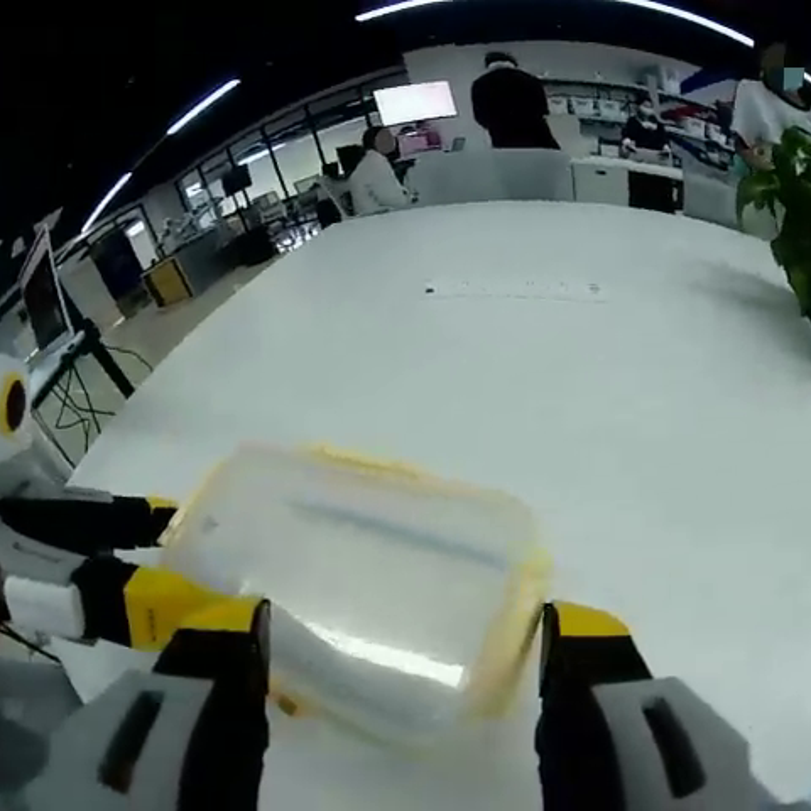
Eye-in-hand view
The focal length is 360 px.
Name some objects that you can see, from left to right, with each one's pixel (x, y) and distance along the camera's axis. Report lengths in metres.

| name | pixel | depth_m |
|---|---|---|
| black monitor | [237, 179] | 3.187 |
| gray office chair | [522, 174] | 0.721 |
| white cabinet | [592, 183] | 1.754 |

